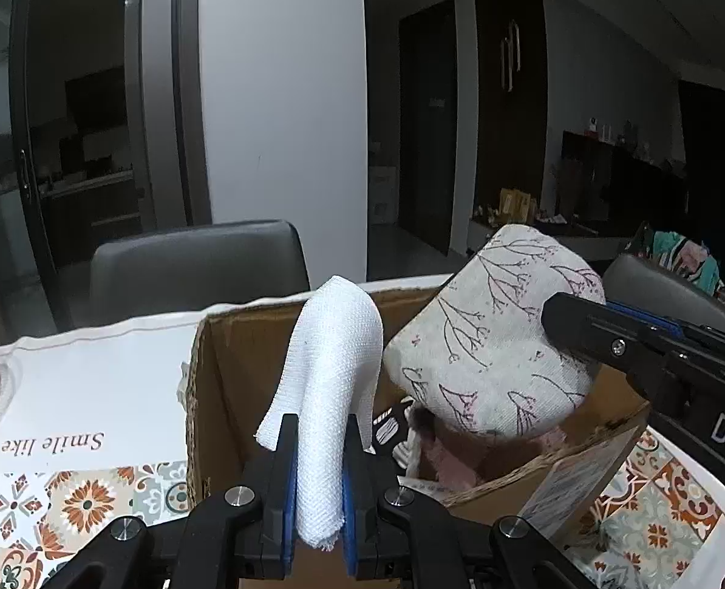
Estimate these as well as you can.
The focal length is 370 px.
Q: distance between the spot at x=56, y=120 and the spot at x=377, y=102? In meters, please. No need to be exact. Leave out the unit. 3.1
The spot at x=388, y=184 or the spot at x=130, y=316: which one is farther away from the camera? spot at x=388, y=184
Of the spot at x=103, y=283 and the spot at x=71, y=79, is the latter farther from the camera? yep
What depth does the camera see the spot at x=56, y=120 at? In meters, please. No need to be exact. Leave out the unit. 2.2
